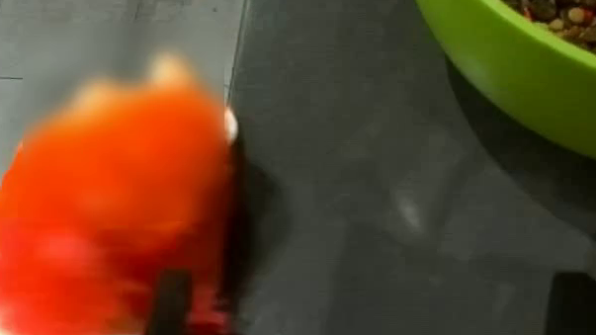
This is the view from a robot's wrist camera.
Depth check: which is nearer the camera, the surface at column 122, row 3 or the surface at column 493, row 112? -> That would be the surface at column 493, row 112.
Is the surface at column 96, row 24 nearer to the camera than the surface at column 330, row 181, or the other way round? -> The closer one is the surface at column 330, row 181.
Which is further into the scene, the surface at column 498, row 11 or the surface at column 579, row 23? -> the surface at column 579, row 23
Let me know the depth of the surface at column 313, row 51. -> It's about 30.0 centimetres away.
